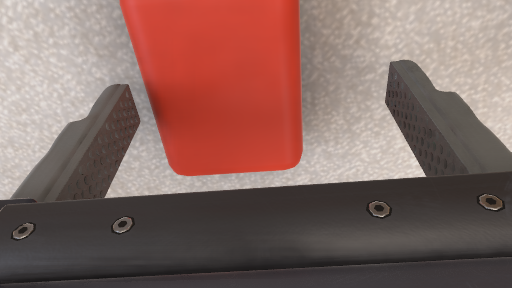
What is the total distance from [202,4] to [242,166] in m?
0.079

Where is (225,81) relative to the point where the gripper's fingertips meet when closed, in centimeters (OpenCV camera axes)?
(-1.4, -0.4, -0.8)

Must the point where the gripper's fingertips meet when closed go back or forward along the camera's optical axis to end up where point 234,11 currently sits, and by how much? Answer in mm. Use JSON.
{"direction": "back", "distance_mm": 25}

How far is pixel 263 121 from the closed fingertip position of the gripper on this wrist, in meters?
0.013

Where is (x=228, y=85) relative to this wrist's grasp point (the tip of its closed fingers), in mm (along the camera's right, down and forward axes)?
(-13, -2, -7)

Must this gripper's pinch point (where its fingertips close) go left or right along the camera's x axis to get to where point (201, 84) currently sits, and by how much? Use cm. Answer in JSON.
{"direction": "left", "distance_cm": 2.4}

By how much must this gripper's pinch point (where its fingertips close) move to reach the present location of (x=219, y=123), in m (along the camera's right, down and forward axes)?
(-0.018, 0.013, 0.004)

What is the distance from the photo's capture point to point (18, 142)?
220mm

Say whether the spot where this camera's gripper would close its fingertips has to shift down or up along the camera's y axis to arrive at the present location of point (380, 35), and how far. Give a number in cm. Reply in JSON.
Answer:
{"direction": "up", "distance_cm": 3.0}

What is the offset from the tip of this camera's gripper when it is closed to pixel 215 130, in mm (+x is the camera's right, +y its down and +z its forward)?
(-20, 16, 7)

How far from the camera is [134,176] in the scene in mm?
235

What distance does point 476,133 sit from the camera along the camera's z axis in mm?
107

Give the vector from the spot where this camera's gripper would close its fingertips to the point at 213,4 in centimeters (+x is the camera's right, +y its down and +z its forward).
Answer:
(-1.7, -2.9, -2.7)

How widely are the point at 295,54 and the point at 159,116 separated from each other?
6.6cm

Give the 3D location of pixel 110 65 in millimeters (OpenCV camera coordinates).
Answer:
(-75, -40, 189)

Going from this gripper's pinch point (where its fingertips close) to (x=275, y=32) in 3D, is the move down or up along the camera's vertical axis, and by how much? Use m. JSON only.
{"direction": "up", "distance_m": 0.020}

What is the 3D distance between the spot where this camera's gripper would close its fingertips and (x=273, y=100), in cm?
0.8

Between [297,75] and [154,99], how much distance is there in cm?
6.3

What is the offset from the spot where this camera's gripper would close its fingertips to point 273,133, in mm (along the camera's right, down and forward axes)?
(7, 18, 7)

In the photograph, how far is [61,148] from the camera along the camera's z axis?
122mm
